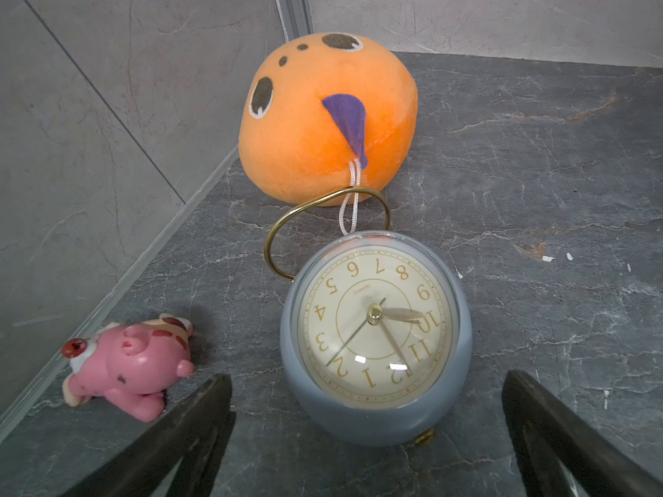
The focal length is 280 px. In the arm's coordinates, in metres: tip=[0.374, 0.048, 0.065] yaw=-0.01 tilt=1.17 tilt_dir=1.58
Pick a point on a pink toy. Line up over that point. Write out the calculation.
Pink toy: at (130, 370)
Going straight down, the gripper lands at: (369, 400)
Offset right in the image ≈ -0.112 m
Offset up in the image ≈ 0.017 m
Image right, in the arm's axes = (cos(yaw), sin(yaw)) = (cos(-0.01), sin(-0.01)) = (1.000, -0.010)
Image up, in the arm's axes = (-sin(yaw), cos(yaw)) = (0.010, 1.000)
Move = offset right × image right + offset up × image up = -0.112 × (1.000, -0.010) + 0.017 × (0.010, 1.000) = (-0.112, 0.018) m
New position = tip + move = (0.374, 0.048) + (-0.112, 0.018) = (0.262, 0.066) m
Length of the move = √((-0.112)² + 0.018²) = 0.113 m
Lined up to begin with (within 0.02 m)? 0.113 ≥ 0.02, so no
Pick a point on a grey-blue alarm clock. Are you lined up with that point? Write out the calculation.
Grey-blue alarm clock: at (376, 335)
Going straight down, the gripper lands at: (369, 400)
Offset right in the image ≈ 0.003 m
Offset up in the image ≈ 0.022 m
Image right, in the arm's axes = (cos(yaw), sin(yaw)) = (cos(-0.01), sin(-0.01)) = (1.000, -0.010)
Image up, in the arm's axes = (-sin(yaw), cos(yaw)) = (0.010, 1.000)
Move = offset right × image right + offset up × image up = 0.003 × (1.000, -0.010) + 0.022 × (0.010, 1.000) = (0.003, 0.022) m
New position = tip + move = (0.374, 0.048) + (0.003, 0.022) = (0.377, 0.070) m
Length of the move = √(0.003² + 0.022²) = 0.022 m
Lined up (within 0.02 m)? 0.022 ≥ 0.02, so no
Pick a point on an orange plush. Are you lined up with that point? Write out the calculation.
Orange plush: at (329, 117)
Going straight down, the gripper lands at: (369, 400)
Offset right in the image ≈ -0.018 m
Offset up in the image ≈ 0.115 m
Image right, in the arm's axes = (cos(yaw), sin(yaw)) = (cos(-0.01), sin(-0.01)) = (1.000, -0.010)
Image up, in the arm's axes = (-sin(yaw), cos(yaw)) = (0.010, 1.000)
Move = offset right × image right + offset up × image up = -0.018 × (1.000, -0.010) + 0.115 × (0.010, 1.000) = (-0.017, 0.115) m
New position = tip + move = (0.374, 0.048) + (-0.017, 0.115) = (0.357, 0.163) m
Length of the move = √((-0.017)² + 0.115²) = 0.116 m
Lined up (within 0.02 m)? 0.116 ≥ 0.02, so no
